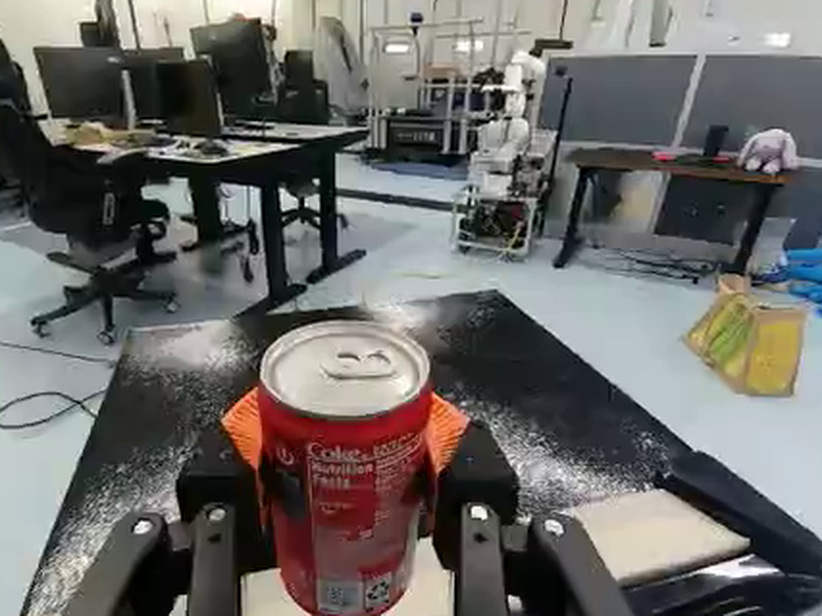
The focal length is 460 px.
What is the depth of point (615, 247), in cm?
316.9
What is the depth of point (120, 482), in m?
0.34
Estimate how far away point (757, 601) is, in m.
0.27
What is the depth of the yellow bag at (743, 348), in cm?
174.1
